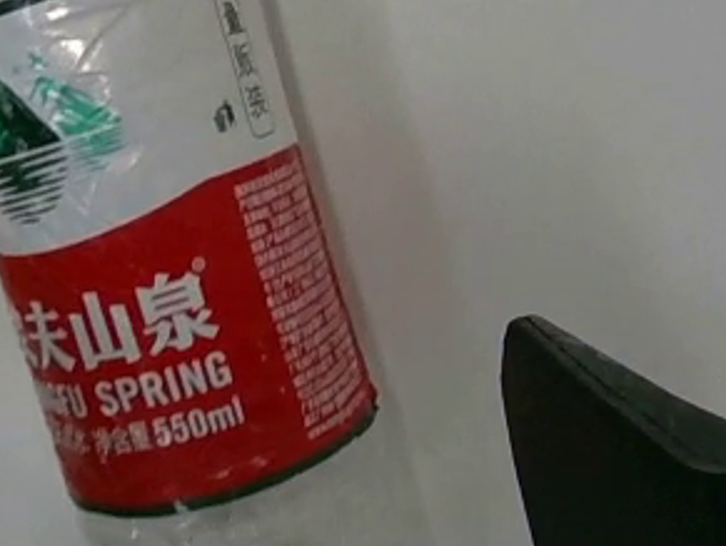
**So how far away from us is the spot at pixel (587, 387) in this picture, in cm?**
11.5 centimeters

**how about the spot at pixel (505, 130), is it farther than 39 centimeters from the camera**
nope

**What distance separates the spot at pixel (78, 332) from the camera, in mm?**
158 millimeters

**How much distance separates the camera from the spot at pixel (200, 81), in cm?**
15.7 centimeters

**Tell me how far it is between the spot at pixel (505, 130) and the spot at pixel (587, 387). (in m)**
0.102 meters

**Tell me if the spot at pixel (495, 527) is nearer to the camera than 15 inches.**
yep

